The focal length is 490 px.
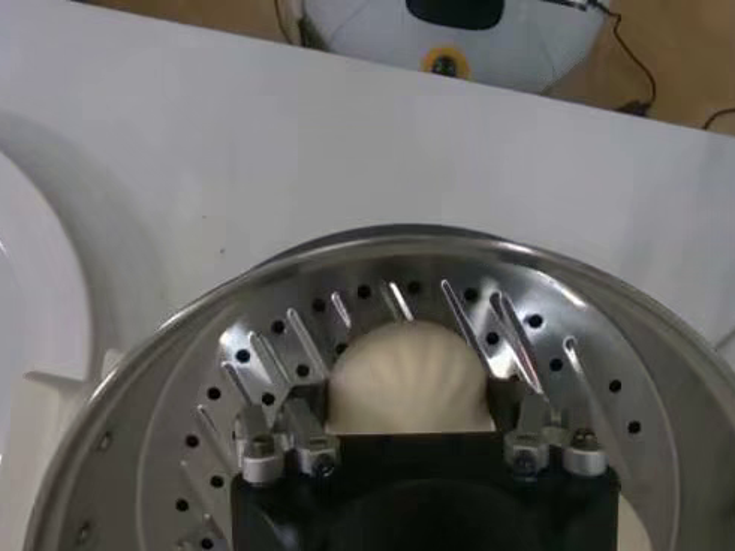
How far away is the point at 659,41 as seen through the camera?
1.095 metres

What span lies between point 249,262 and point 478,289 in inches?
8.44

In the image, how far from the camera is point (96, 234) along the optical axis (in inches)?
15.52

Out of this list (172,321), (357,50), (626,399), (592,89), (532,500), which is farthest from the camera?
(592,89)

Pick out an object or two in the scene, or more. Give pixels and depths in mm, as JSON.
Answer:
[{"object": "baozi", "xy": [409, 375], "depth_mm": 230}]

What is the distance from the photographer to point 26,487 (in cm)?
20.6

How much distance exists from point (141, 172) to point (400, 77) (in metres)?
0.211

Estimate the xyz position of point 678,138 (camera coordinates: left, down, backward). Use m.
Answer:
(-0.245, -0.108, -0.373)

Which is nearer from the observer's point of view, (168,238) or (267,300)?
(267,300)

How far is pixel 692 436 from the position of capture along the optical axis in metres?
0.222

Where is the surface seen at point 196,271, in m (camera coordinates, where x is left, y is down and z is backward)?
(0.133, -0.003, -0.395)

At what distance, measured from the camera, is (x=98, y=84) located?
1.255ft

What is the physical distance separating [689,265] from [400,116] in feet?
0.857

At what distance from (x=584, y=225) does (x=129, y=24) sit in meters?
0.378

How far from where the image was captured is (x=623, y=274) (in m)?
0.385

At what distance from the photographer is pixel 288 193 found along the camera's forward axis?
387mm

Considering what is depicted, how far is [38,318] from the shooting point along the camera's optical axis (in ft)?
1.274

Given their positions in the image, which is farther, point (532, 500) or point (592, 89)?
point (592, 89)
